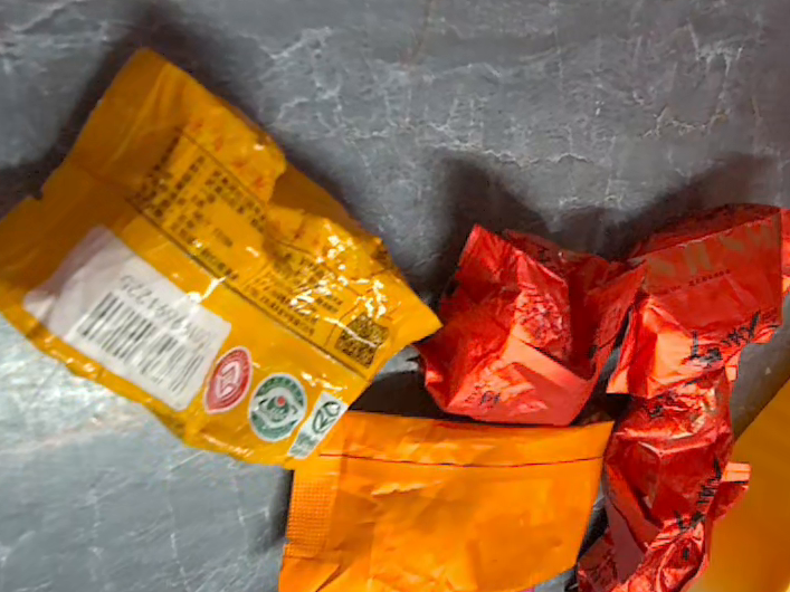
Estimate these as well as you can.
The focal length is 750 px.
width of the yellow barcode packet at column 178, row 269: 6.1 centimeters.
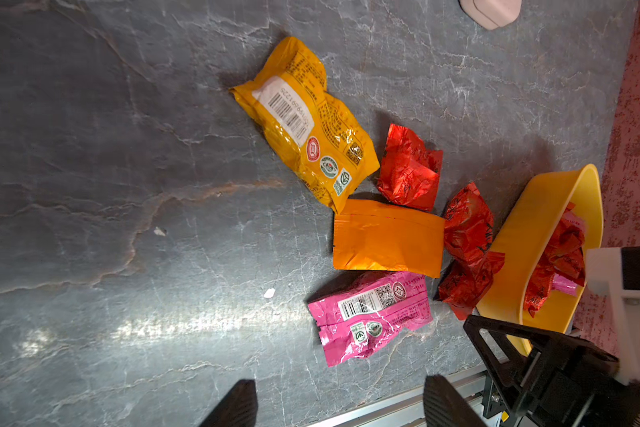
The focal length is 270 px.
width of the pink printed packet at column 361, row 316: 5.4 centimeters.
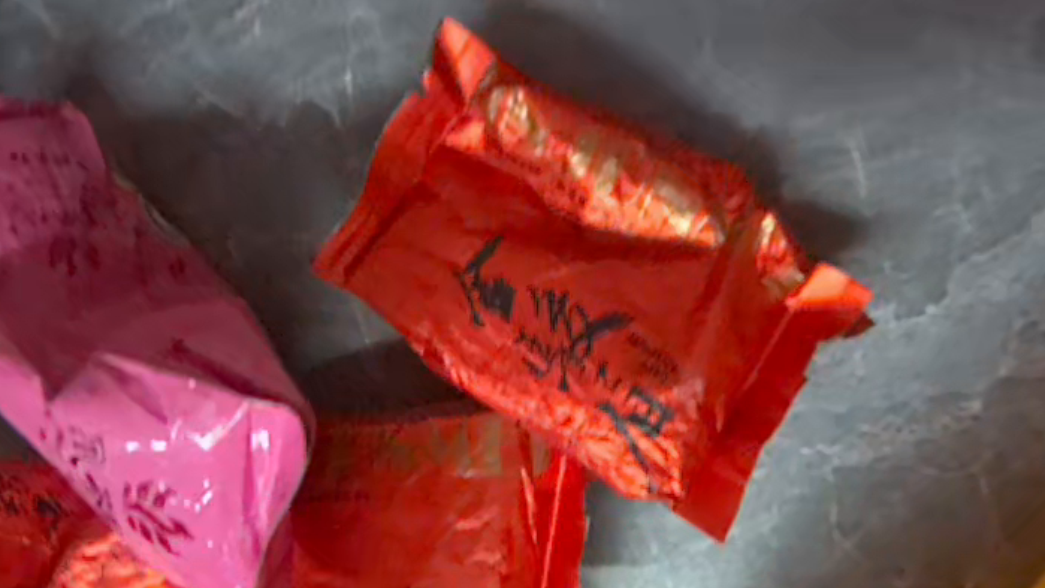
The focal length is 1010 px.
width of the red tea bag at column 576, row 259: 5.7 centimeters.
